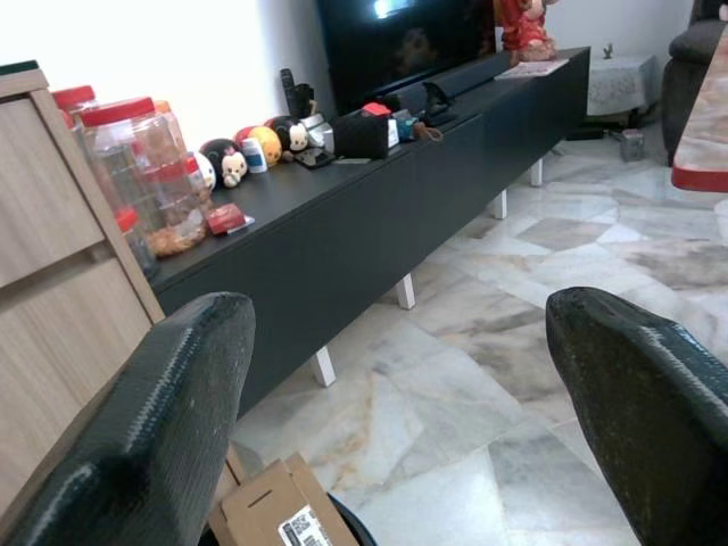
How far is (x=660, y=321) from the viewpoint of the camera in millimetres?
75

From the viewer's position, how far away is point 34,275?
0.451 m

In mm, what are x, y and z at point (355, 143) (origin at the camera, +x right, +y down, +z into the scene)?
(-33, -302, 1114)

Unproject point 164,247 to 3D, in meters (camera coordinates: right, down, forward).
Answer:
(-0.364, -0.039, 0.820)

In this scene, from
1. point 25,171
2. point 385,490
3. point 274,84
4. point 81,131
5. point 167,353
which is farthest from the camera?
point 274,84

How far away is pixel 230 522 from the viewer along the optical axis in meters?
0.644

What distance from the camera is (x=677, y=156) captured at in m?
0.417

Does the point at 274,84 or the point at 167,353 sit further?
the point at 274,84

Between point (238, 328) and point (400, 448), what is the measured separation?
40.92 inches

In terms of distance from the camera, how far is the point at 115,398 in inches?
2.37

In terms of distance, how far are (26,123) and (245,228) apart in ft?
1.531

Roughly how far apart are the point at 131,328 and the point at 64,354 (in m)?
0.071

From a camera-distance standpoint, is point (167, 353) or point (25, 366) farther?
point (25, 366)

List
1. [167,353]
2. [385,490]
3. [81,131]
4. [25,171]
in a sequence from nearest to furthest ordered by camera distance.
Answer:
[167,353] → [25,171] → [81,131] → [385,490]

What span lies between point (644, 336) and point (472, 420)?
108.6 centimetres

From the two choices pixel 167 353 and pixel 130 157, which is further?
pixel 130 157

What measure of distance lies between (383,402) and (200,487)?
1.148 meters

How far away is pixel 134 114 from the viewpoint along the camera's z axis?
0.755 meters

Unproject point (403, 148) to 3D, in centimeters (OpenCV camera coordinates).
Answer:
(8.4, -29.9, 114.5)

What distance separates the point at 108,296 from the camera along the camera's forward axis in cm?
50.4

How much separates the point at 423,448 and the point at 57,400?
2.498 ft

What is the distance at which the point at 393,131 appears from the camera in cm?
112.9

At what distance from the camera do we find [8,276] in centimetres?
43.2
